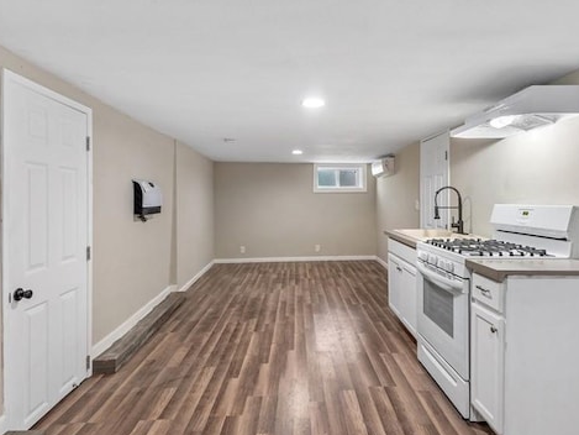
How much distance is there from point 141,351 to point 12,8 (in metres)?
2.68

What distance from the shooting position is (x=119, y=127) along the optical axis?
10.5 feet

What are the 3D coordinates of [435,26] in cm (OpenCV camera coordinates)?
(69, -90, 155)

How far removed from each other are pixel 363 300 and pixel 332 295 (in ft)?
1.56

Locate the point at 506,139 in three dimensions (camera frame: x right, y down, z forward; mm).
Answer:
(1836, -662, 2774)

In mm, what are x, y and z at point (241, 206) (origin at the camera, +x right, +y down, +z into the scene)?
(-1051, -238, 7492)

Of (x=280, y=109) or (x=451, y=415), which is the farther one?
(x=280, y=109)

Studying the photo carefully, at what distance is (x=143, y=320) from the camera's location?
3.59 meters

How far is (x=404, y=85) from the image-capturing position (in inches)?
94.9

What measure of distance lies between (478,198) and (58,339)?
3697 millimetres

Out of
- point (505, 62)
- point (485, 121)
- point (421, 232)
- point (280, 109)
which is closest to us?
point (505, 62)

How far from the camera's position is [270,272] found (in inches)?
256

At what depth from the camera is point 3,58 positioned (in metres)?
1.86

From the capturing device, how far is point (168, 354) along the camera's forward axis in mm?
3061

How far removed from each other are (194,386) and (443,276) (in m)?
1.97

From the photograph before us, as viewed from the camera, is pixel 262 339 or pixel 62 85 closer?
pixel 62 85

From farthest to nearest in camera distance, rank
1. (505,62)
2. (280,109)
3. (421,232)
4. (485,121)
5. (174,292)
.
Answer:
(174,292), (421,232), (280,109), (485,121), (505,62)

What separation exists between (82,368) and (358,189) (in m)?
6.17

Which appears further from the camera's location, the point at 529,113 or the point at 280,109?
the point at 280,109

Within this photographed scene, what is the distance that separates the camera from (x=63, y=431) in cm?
208

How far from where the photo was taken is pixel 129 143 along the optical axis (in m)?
3.41

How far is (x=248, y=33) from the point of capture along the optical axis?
1.64 metres

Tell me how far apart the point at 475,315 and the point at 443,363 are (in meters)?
0.58
